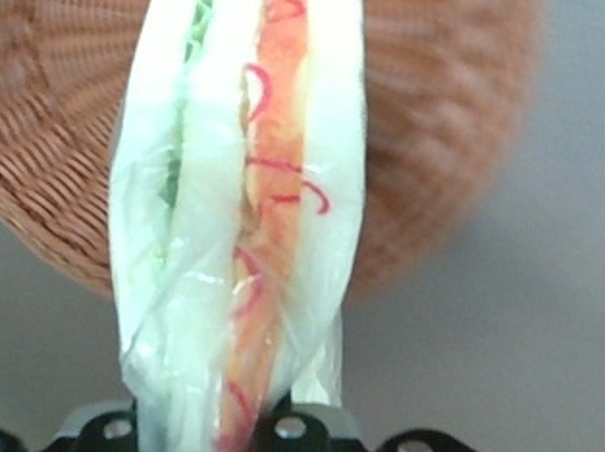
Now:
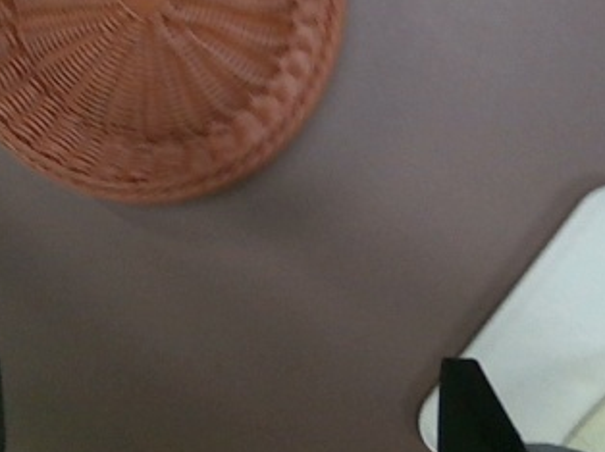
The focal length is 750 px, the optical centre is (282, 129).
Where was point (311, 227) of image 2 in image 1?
[448, 363]
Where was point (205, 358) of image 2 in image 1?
out of view
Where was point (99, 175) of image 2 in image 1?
hidden
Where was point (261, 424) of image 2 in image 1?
out of view
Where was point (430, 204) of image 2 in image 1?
out of view
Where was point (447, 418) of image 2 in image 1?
on the gripper
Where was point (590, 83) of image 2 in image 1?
out of view
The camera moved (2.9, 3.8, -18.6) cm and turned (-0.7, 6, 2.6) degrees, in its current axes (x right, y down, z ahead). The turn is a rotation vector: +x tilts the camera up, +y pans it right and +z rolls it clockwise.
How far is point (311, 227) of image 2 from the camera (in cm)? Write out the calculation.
Match in image 1: (448, 363)
Lens distortion: small
With the camera's turn undone = (448, 363) rotated by (0.7, -6, -2.6) degrees = (377, 343)
Shift in y = 343 - 227 = 116 px
Pixels from centre = 343 - 129 = 214 px
Depth = (focal length · move down - pixels from centre · move ahead) / shift = (750 · 3.8 - 214 · (-18.6)) / 116 = (2850 - (-3980.4)) / 116 = 6830.4 / 116 = 58.9 cm
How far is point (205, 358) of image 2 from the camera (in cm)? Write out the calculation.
Match in image 1: out of view, so can't triangulate
Estimated depth ≈ 61.2 cm
